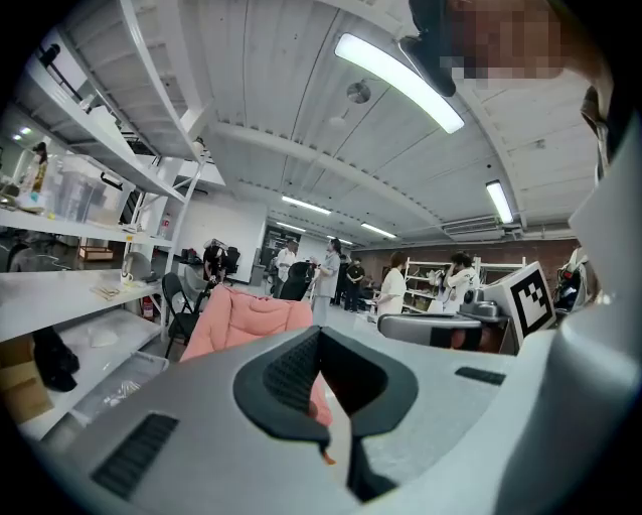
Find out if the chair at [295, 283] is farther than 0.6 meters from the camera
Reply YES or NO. YES.
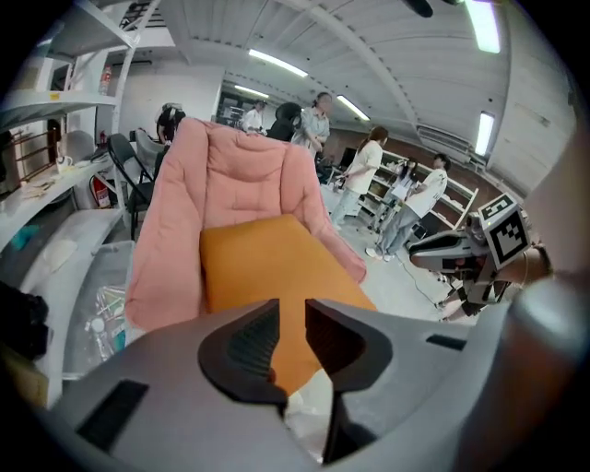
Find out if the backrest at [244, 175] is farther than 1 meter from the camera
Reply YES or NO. NO.
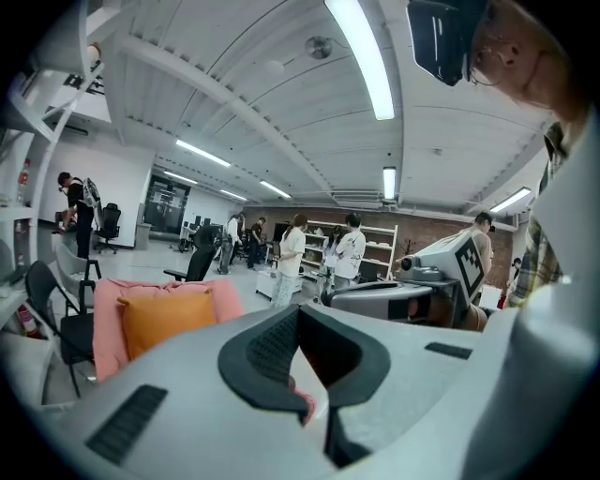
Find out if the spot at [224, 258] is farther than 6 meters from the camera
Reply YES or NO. NO.
